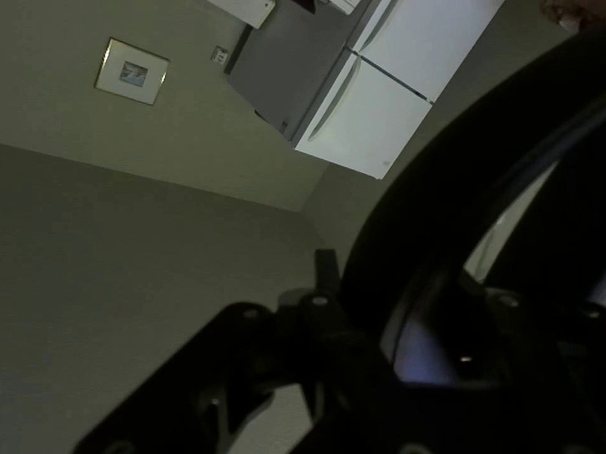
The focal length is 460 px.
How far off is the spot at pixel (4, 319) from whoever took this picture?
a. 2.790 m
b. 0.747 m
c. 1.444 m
c
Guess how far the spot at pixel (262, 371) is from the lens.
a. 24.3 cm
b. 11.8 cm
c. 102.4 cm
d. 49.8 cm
b
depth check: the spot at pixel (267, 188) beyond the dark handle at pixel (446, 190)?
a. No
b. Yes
b
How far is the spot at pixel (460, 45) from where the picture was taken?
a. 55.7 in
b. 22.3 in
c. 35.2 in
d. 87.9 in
d
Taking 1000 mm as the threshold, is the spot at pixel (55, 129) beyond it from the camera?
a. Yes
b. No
a
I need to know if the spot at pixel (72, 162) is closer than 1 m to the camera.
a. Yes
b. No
b
